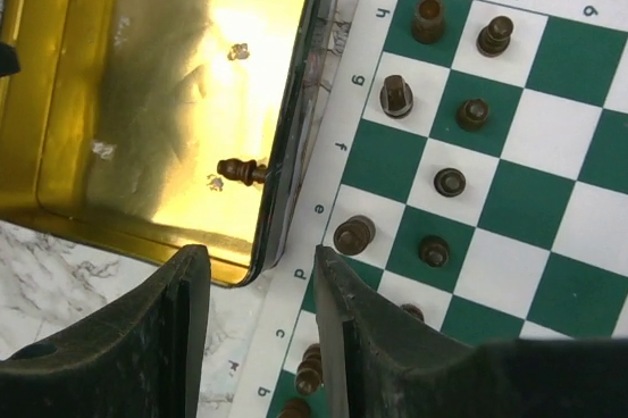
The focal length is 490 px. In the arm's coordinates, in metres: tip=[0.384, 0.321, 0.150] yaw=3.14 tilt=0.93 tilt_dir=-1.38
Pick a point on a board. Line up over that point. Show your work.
Board: at (597, 226)
Where the gripper would land: (328, 234)
Error right in the picture ≈ 0.133 m
Error up in the picture ≈ 0.004 m
Picture right, in the arm's axes = (cos(yaw), sin(yaw)) = (cos(3.14), sin(3.14)) = (-1.000, 0.002)
Picture up, in the arm's axes = (-sin(yaw), cos(yaw)) = (-0.002, -1.000)
Move = error right · picture right + error up · picture up = 0.133 · (-1.000, 0.002) + 0.004 · (-0.002, -1.000) = (-0.133, -0.004) m
New position = tip + move = (0.384, 0.321) + (-0.133, -0.004) = (0.251, 0.317) m
Length of the move = √((-0.133)² + (-0.004)²) = 0.133 m
Already lined up (within 0.02 m)? 0.133 ≥ 0.02, so no
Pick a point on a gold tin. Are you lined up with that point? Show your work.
Gold tin: at (166, 25)
Where the gripper would land: (328, 234)
Error right in the picture ≈ -0.095 m
Error up in the picture ≈ 0.126 m
Picture right, in the arm's axes = (cos(yaw), sin(yaw)) = (cos(3.14), sin(3.14)) = (-1.000, 0.002)
Picture up, in the arm's axes = (-sin(yaw), cos(yaw)) = (-0.002, -1.000)
Move = error right · picture right + error up · picture up = -0.095 · (-1.000, 0.002) + 0.126 · (-0.002, -1.000) = (0.095, -0.126) m
New position = tip + move = (0.384, 0.321) + (0.095, -0.126) = (0.479, 0.195) m
Length of the move = √(0.095² + (-0.126)²) = 0.158 m
Lined up (within 0.02 m)? 0.158 ≥ 0.02, so no
